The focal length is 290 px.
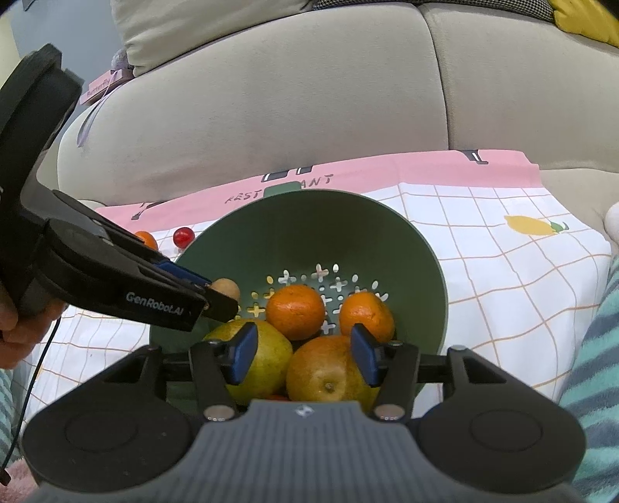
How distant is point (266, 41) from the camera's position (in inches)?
14.94

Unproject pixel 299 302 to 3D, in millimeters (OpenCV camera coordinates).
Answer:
(-5, 31, 216)

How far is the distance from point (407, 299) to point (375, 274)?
0.156 feet

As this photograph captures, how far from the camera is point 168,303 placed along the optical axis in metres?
0.116

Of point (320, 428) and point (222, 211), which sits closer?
point (320, 428)

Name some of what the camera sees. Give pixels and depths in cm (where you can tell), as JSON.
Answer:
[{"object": "bowl", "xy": [310, 217], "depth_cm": 24.3}, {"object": "yellow-green fruit", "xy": [267, 356], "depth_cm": 17.9}, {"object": "brown fruit", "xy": [228, 288]}, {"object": "large orange fruit", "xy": [329, 373], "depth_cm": 14.7}]

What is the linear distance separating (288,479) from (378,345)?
0.240ft

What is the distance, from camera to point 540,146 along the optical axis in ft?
1.127

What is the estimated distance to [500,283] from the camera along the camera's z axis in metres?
0.214

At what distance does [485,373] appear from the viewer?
70mm

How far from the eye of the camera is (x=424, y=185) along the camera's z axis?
329mm

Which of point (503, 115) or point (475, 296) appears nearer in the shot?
point (475, 296)

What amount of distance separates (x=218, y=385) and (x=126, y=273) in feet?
0.192

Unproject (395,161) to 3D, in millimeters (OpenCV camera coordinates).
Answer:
(131, -145, 390)

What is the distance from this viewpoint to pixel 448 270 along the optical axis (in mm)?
245

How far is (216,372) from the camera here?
0.248ft

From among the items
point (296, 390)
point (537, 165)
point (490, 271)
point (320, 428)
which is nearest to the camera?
point (320, 428)

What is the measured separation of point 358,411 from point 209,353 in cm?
5.4
